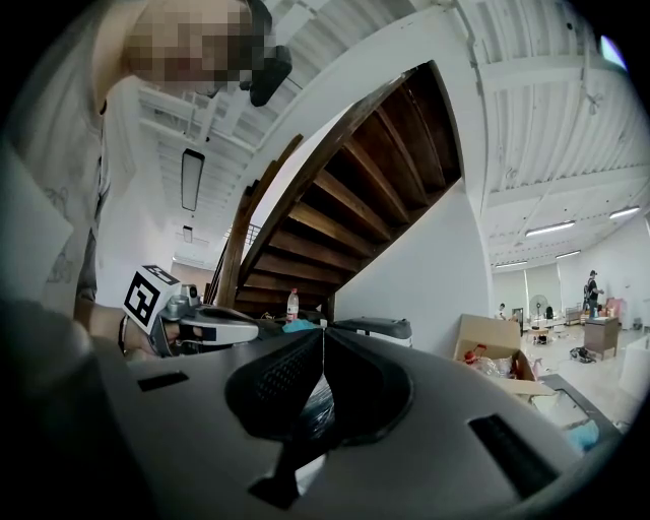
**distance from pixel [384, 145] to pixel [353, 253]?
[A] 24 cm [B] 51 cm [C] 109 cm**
C

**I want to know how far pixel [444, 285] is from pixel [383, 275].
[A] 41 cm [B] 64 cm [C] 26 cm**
B

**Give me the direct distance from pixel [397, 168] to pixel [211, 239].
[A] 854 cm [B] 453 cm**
B

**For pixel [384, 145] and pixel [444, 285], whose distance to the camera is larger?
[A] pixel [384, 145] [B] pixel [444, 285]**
B

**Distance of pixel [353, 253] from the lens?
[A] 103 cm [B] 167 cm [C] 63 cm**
B

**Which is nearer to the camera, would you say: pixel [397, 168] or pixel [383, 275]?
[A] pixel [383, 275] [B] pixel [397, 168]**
B

